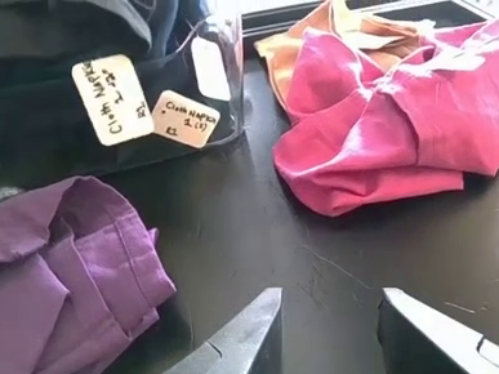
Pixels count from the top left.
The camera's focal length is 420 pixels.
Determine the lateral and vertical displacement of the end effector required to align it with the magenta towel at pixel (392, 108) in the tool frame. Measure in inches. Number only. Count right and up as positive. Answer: [+2.1, +1.4]
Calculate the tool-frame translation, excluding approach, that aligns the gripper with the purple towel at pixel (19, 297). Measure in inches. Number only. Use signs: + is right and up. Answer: [-5.7, -1.8]
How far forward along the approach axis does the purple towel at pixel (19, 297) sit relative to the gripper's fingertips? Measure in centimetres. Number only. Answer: 8.2
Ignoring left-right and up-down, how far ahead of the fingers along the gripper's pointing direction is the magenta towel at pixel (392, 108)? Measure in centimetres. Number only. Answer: 19.4
